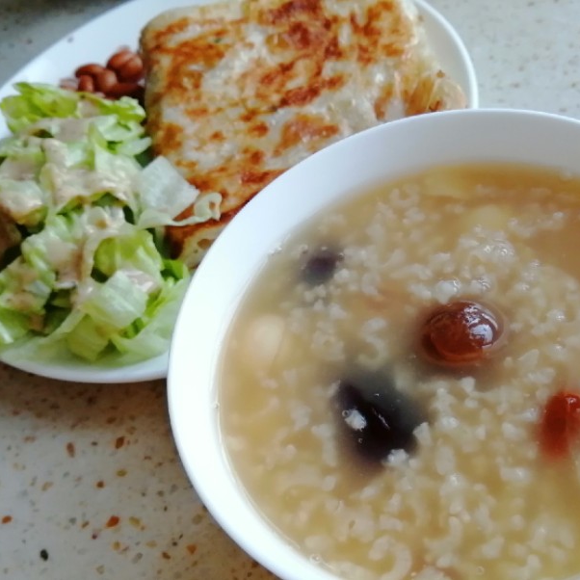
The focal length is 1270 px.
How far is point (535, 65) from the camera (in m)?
0.540
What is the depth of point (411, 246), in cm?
39.0
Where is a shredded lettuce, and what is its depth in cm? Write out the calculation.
Position in the image: (67, 236)
Opposite edges: (27, 357), (111, 100)
Span in pixels = √((111 − 27)² + (357 − 100)²) = 270 px
Physical span ≈ 10.5 cm
Depth = focal length × physical span / span in pixels = 1270 × 10.5 / 270 = 49.4 cm
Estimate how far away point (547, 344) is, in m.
0.368
